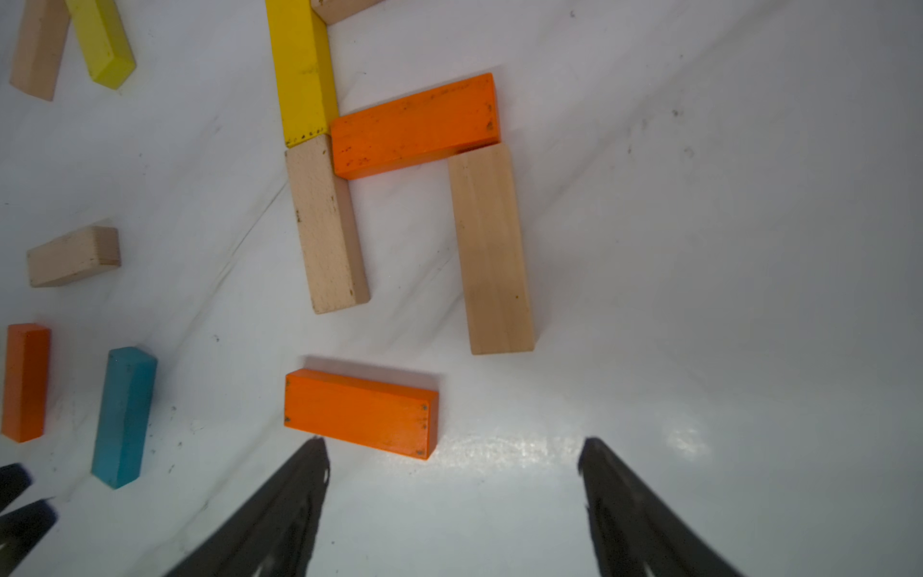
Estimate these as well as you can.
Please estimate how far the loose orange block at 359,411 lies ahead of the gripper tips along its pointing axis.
About 59 mm

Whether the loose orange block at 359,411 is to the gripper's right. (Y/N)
N

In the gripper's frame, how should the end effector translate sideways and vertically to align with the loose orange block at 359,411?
49 mm left, 47 mm down

